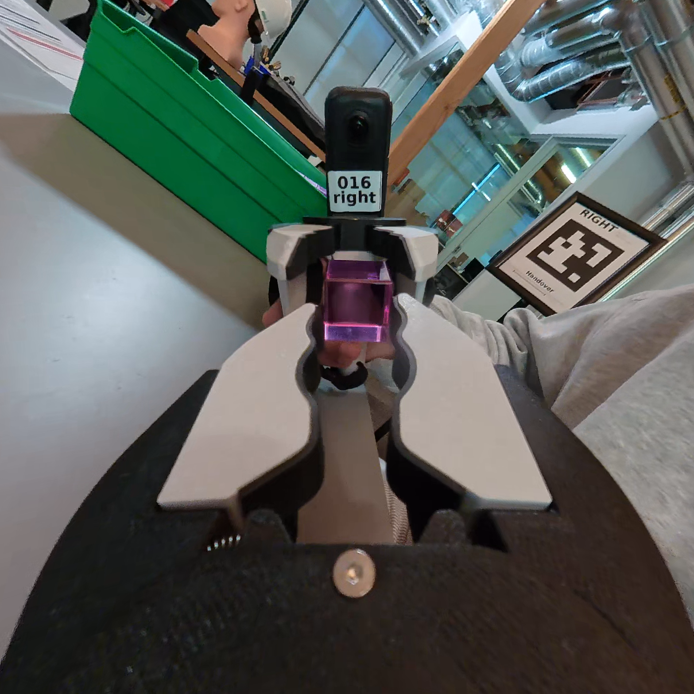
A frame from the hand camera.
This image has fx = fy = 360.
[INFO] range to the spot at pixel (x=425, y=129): 2.58 m
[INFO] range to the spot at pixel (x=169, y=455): 0.07 m
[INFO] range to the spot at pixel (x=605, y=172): 2.62 m
